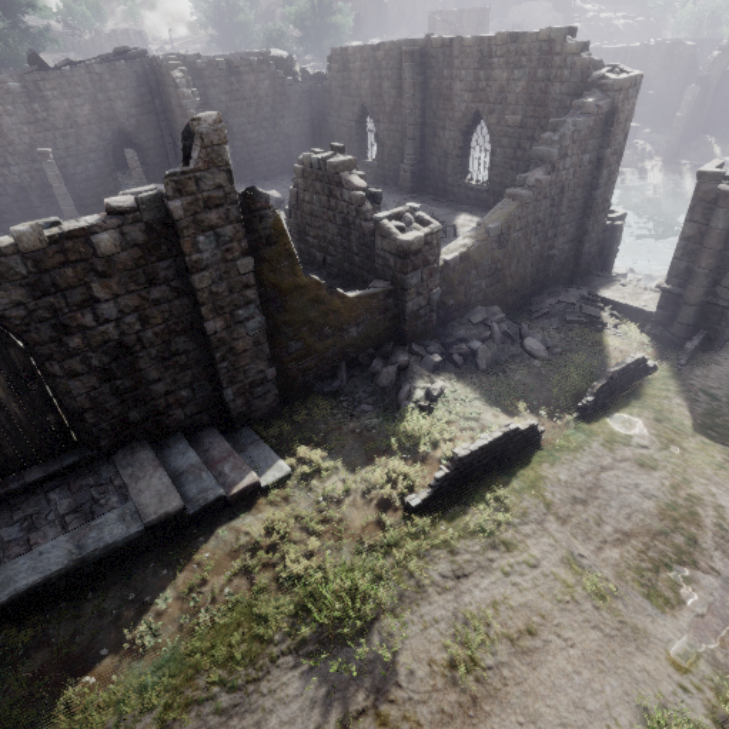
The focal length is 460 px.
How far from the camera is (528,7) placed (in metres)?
72.2

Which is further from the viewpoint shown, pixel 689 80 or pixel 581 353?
pixel 689 80

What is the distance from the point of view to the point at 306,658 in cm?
681

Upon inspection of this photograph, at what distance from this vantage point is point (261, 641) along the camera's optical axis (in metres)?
7.23

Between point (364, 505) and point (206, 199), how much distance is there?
6827 mm

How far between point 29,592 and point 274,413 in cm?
585

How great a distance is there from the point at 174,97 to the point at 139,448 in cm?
1963

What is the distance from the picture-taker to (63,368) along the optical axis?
28.4 feet

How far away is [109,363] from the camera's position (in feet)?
30.0

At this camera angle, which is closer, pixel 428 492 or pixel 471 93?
pixel 428 492

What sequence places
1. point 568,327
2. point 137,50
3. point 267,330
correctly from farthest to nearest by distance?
point 137,50 > point 568,327 > point 267,330

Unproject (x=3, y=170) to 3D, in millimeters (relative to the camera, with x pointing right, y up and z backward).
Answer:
(-17155, 9237, -21598)

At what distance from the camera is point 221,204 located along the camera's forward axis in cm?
879

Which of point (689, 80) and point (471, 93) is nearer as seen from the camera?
point (471, 93)

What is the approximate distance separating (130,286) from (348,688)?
7.73 m

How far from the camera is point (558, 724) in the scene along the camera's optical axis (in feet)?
20.5

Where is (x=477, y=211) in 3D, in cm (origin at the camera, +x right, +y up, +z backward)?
(533, 722, -2133)

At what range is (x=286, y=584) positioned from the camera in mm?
8127

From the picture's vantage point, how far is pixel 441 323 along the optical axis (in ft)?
49.0

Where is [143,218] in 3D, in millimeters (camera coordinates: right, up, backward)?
(-4036, 2662, -8299)

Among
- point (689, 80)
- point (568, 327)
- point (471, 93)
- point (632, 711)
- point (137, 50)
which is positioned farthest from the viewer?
point (689, 80)

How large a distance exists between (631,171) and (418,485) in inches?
1631

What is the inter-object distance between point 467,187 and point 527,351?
1122cm
